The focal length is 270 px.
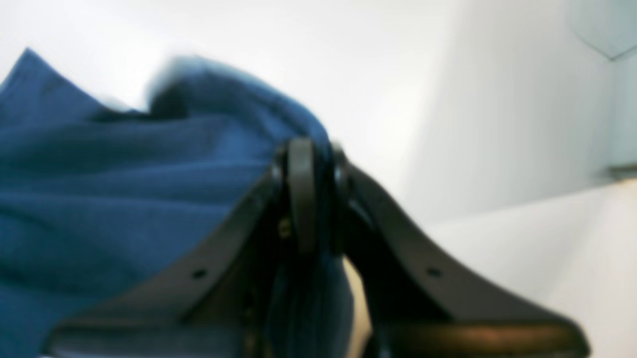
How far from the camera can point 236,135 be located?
0.572ft

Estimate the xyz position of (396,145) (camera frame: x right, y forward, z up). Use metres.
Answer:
(0.059, 0.208, 0.026)

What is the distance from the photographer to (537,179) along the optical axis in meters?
0.223

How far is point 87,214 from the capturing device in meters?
0.156

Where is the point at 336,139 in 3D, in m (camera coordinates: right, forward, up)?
(0.013, 0.202, 0.030)

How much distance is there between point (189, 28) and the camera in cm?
19.8

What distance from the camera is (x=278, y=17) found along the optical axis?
0.686ft

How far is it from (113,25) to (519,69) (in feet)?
1.047

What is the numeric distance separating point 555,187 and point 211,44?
0.968ft

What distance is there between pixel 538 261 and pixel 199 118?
0.898ft

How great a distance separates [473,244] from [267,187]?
18.5 cm

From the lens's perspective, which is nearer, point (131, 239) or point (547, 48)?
point (131, 239)

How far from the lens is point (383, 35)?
21.7cm

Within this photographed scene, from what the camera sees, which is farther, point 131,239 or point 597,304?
point 597,304

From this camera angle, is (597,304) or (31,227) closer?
(31,227)

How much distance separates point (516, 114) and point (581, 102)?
0.068 metres

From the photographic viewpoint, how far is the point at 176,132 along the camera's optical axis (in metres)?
0.171

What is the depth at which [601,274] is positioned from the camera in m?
0.221

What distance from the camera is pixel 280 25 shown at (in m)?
0.208

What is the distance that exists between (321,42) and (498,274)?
8.86 inches

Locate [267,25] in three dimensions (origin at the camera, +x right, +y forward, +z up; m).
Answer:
(-0.039, 0.207, 0.117)
